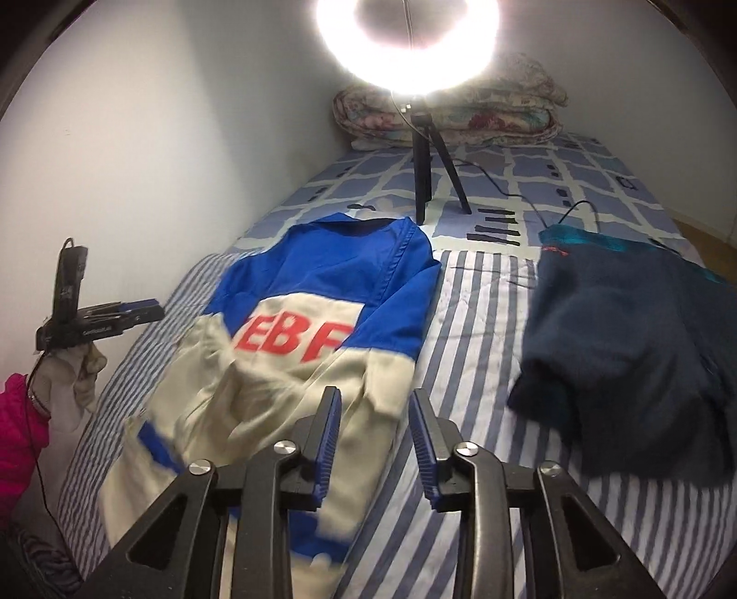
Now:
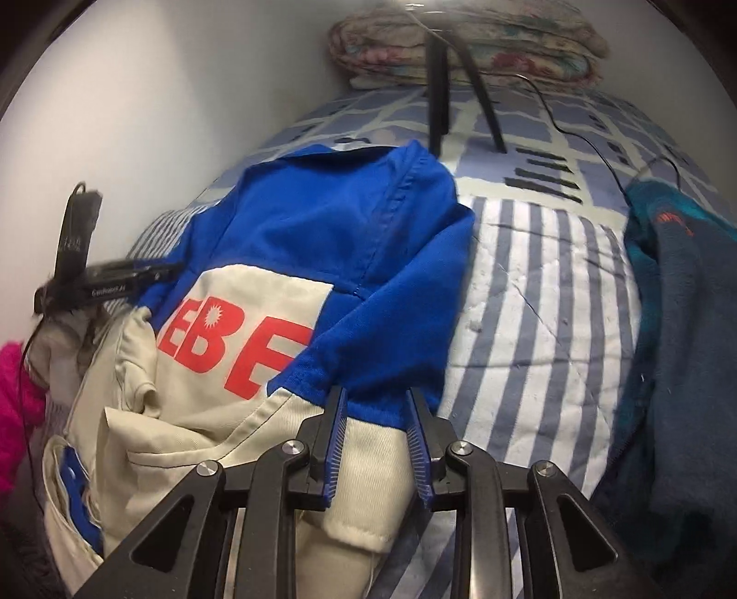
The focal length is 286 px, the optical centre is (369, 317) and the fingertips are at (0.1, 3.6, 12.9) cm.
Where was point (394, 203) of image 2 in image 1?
[396, 259]
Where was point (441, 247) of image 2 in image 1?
[420, 280]
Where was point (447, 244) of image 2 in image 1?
[424, 278]
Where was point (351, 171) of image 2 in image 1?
[366, 234]
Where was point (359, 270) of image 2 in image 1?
[379, 295]
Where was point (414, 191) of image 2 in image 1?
[407, 251]
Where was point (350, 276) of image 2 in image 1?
[374, 298]
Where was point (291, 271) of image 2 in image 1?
[339, 296]
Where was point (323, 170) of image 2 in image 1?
[346, 232]
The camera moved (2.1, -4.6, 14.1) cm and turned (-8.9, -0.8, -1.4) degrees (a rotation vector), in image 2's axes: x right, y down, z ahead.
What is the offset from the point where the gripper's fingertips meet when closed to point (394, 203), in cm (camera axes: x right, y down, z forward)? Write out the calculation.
Same point in image 1: (396, 259)
Lens distortion: small
With the camera's turn undone = (396, 259) rotated by (8.9, 0.8, 1.4) degrees = (403, 211)
Parallax in x = 403 - 394 = 9 px, too small to triangulate
Estimated depth ≈ 18.7 cm
Right of the camera ≈ 1.7 cm
Down from the camera ≈ -8.0 cm
From the fingertips = (right, down, depth) - fingertips = (1.7, -8.0, 18.7) - (0.1, 3.6, 12.9) = (1.6, -11.6, 5.8) cm
Between the fingers? no
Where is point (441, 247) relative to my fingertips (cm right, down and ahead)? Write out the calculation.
Same point in image 1: (420, 280)
Lens distortion: small
With the camera's turn undone = (420, 280) rotated by (8.9, 0.8, 1.4) degrees = (427, 235)
Parallax in x = 427 - 441 = -14 px
Pixels from centre = 427 - 369 = 58 px
Depth = (focal length · move right - pixels from centre · move ahead) / parallax = (286 · 2.1 - 58 · 14.1) / (-14) = (600.6 - 817.8) / (-14) = -217.2 / (-14) = 15.5 cm
Right of the camera ≈ 4.1 cm
Down from the camera ≈ -4.0 cm
From the fingertips = (right, down, depth) - fingertips = (4.1, -4.0, 15.5) - (0.1, 3.6, 12.9) = (4.0, -7.6, 2.6) cm
Between the fingers? no
